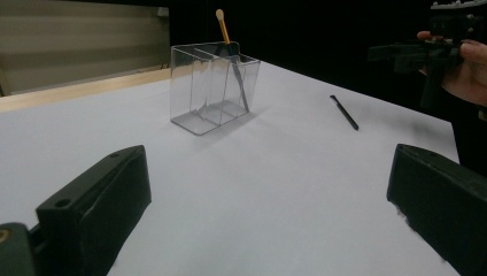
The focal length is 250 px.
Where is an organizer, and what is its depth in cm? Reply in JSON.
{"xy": [214, 71], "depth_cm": 28.9}
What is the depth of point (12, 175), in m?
0.220
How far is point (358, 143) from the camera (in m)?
0.387
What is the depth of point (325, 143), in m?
0.369
